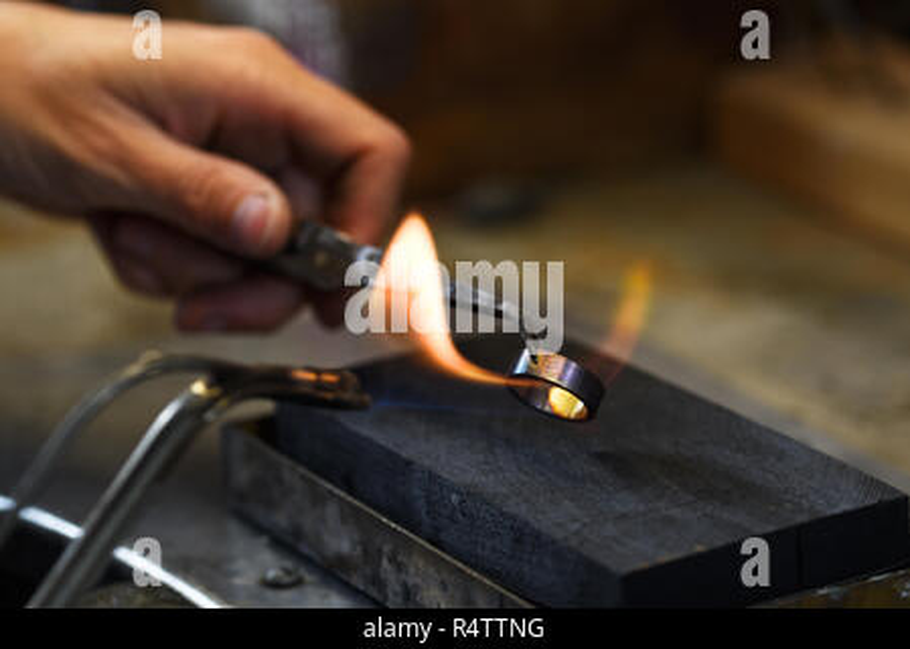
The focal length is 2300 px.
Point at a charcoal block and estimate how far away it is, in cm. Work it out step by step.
Position in the image: (600, 489)
Endpoints: (278, 428), (904, 544)
Span in the image = sqrt((904 - 278)^2 + (544 - 428)^2) = 637 px
Real span ≈ 14.3 cm
Depth = focal length * real span / span in the image = 2300 * 14.3 / 637 = 51.6 cm
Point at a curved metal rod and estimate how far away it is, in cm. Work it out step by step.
Position in the image: (171, 447)
Endpoints: (29, 601), (317, 370)
Span in the image = sqrt((317 - 29)^2 + (601 - 370)^2) = 369 px
Real span ≈ 8.8 cm
Depth = focal length * real span / span in the image = 2300 * 8.8 / 369 = 54.9 cm
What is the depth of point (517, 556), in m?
0.50
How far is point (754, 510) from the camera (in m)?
0.50
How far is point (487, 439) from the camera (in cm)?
54.3
